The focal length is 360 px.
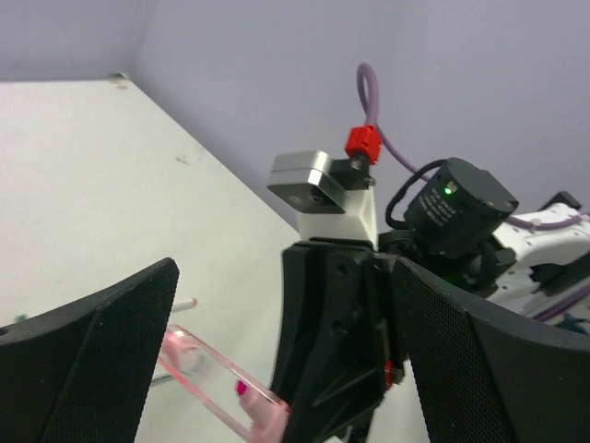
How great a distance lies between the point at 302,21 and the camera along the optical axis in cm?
69.3

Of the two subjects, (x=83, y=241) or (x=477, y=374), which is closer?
(x=477, y=374)

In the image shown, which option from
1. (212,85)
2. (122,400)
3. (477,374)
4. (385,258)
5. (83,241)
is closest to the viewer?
(477,374)

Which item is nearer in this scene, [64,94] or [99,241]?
[99,241]

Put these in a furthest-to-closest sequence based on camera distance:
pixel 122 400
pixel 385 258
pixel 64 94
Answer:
pixel 64 94, pixel 385 258, pixel 122 400

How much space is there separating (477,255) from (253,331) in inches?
14.52

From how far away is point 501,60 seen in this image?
1.948 ft

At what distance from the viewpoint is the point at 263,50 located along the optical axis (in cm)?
74.0

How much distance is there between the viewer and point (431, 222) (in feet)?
0.830

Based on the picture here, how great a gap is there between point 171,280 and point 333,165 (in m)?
0.108

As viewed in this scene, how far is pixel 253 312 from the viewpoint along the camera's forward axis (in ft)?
1.903

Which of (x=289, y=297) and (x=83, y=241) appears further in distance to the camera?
(x=83, y=241)

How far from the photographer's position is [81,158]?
23.10 inches

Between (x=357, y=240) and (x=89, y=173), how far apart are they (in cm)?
52.4

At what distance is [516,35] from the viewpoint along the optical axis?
0.574 meters

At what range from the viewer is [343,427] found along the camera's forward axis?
0.209 metres

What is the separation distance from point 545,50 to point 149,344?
0.702m

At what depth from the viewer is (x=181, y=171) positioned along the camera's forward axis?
2.346 ft

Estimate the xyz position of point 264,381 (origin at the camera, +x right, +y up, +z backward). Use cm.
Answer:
(-5.2, -22.2, -50.5)

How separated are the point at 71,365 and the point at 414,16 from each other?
713mm

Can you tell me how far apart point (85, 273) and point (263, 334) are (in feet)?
0.868

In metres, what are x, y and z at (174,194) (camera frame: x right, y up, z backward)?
(-0.231, 0.055, -0.659)

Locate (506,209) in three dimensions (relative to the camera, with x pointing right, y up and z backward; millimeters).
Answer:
(137, 10, -237)
